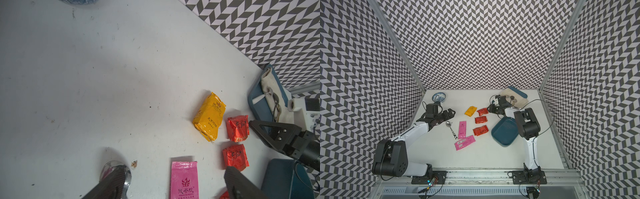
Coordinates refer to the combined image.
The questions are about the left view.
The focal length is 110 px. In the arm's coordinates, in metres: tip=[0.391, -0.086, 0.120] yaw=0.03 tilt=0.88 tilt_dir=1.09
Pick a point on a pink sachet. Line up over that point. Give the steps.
Pink sachet: pixel (184, 180)
Spot straight below the gripper: (132, 151)
Gap right in the image ≈ 0.098 m
Gap up in the image ≈ -0.054 m
Image right, in the arm's axes = (cos(yaw), sin(yaw)) = (cos(0.03), sin(0.03)) = (1.000, 0.030)
Image up, in the arm's axes = (-sin(yaw), cos(yaw)) = (-0.030, 1.000)
Move = gap right × image right + gap up × image up = 0.098 × (1.000, 0.030) + (-0.054) × (-0.030, 1.000) = (0.100, -0.051) m
Target = tip + move = (0.391, -0.086) + (0.100, -0.051) = (0.491, -0.137) m
Length of the move = √(0.100² + (-0.051)²) = 0.112 m
Lined up before the move (within 0.02 m)? 0.112 ≥ 0.02, so no
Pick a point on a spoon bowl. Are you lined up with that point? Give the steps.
Spoon bowl: pixel (110, 166)
Spot straight below the gripper: (132, 151)
Gap right in the image ≈ -0.031 m
Gap up in the image ≈ -0.016 m
Image right, in the arm's axes = (cos(yaw), sin(yaw)) = (cos(0.03), sin(0.03)) = (1.000, 0.030)
Image up, in the arm's axes = (-sin(yaw), cos(yaw)) = (-0.030, 1.000)
Move = gap right × image right + gap up × image up = -0.031 × (1.000, 0.030) + (-0.016) × (-0.030, 1.000) = (-0.031, -0.017) m
Target = tip + move = (0.391, -0.086) + (-0.031, -0.017) = (0.360, -0.103) m
Length of the move = √((-0.031)² + (-0.017)²) = 0.035 m
Lined up (within 0.02 m)? 0.035 ≥ 0.02, so no
